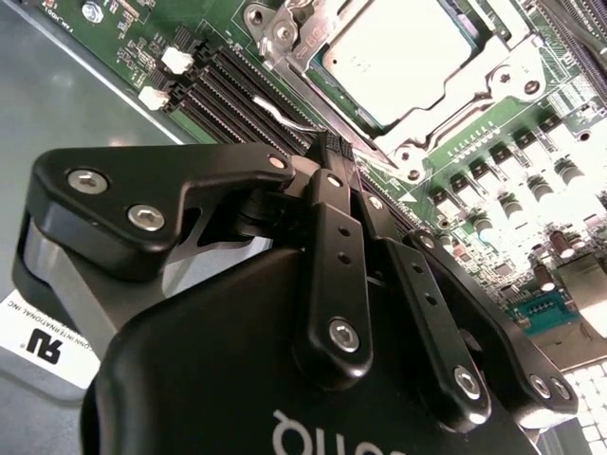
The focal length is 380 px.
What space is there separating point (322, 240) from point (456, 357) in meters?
0.04

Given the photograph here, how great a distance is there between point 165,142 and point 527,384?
0.17 m

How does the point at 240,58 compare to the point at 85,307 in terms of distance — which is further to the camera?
the point at 240,58

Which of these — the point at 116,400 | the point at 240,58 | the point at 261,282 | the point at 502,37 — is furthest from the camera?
the point at 240,58

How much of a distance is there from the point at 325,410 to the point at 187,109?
147mm

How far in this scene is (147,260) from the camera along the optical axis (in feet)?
0.23

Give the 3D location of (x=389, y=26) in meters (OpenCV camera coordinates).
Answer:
(0.032, -0.072, 0.134)

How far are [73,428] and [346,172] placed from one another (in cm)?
11.2

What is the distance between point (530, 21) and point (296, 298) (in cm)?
13.2

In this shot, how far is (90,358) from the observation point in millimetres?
103

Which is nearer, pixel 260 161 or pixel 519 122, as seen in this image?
pixel 260 161

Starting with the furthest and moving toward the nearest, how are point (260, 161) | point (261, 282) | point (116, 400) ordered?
point (260, 161), point (261, 282), point (116, 400)

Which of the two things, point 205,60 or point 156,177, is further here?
point 205,60

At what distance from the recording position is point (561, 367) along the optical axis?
0.604ft

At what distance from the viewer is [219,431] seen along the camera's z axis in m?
0.05

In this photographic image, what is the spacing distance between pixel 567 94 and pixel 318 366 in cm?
14.8

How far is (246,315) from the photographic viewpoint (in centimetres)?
7.2

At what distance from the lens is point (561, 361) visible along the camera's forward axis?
18.6 centimetres

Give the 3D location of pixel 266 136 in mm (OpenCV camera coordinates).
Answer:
(-16, -41, 173)

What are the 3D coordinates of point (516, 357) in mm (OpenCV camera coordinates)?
(53, 32, 91)

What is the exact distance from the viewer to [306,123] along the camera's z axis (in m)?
0.17

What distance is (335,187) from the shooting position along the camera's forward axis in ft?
0.40

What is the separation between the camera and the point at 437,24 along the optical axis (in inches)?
5.17
